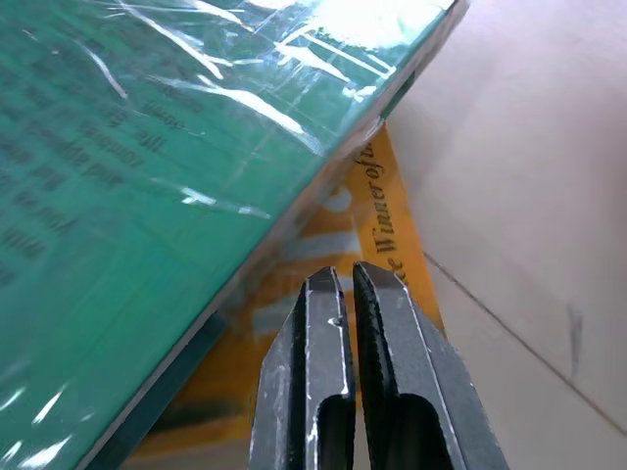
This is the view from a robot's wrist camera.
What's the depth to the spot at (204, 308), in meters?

Approx. 0.077 m.

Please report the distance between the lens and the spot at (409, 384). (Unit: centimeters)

Approx. 6.1 cm.

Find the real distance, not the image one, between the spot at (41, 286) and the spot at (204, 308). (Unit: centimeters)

Approx. 3.4 cm.

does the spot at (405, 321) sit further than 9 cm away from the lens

No.

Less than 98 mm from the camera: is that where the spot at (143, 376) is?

Yes.

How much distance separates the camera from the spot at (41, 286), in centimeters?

Approx. 7.8 cm.

